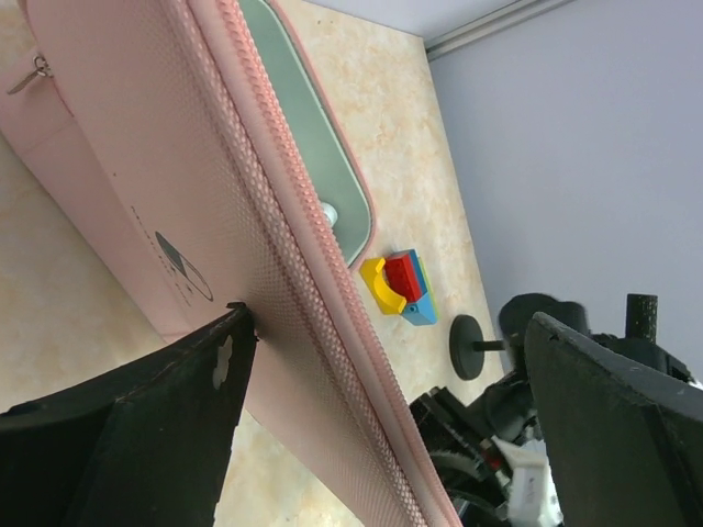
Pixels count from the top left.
1. Find the distance between the point at (696, 329) and the camera. [cm] Number only.
77.3
2. Find the distance between the point at (243, 108) and the camera. [cm] Number only.
11.0
3. Find the distance between the point at (309, 134) and the camera. [cm] Number only.
46.7
